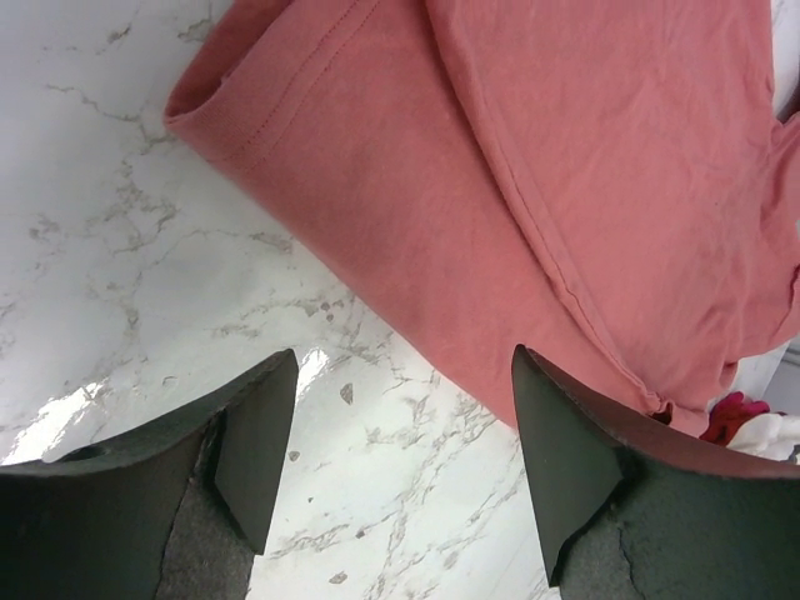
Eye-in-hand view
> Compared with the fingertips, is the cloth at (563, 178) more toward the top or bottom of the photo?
Top.
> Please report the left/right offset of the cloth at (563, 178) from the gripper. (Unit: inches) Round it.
Right: 3 inches.
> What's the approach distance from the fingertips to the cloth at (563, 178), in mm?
142 millimeters.
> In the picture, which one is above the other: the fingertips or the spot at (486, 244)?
The spot at (486, 244).
